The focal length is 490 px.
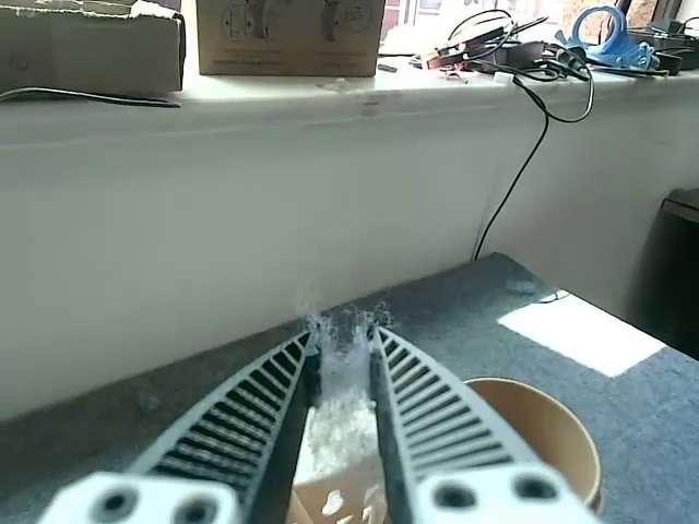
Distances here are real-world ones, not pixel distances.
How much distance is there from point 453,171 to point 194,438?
587 mm

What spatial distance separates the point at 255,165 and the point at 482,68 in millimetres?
356

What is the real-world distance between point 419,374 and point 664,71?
3.053 feet

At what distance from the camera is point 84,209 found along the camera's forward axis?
1.288 ft

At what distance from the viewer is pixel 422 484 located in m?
0.076

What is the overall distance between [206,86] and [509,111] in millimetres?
393

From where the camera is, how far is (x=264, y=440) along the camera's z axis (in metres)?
0.094

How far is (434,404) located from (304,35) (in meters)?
0.465

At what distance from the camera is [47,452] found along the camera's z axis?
417 millimetres

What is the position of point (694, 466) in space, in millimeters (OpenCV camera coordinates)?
(312, 182, 443)

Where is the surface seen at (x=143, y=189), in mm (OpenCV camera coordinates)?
(-171, -63, 412)

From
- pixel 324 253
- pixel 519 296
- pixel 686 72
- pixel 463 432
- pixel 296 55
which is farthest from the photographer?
pixel 686 72

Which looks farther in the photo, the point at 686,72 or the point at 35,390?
the point at 686,72

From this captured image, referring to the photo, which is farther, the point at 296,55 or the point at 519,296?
the point at 519,296

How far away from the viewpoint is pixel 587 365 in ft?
1.849

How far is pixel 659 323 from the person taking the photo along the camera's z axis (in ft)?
4.096

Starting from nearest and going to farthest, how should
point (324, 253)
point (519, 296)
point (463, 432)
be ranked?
1. point (463, 432)
2. point (324, 253)
3. point (519, 296)

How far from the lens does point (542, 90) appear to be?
2.124 ft

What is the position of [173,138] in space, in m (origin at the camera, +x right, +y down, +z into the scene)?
(-0.143, -0.104, 0.403)

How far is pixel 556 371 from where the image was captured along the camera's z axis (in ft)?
1.804

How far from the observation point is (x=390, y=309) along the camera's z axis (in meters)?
0.641

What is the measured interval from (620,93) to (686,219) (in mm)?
464

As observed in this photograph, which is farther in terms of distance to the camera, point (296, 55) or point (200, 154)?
point (296, 55)
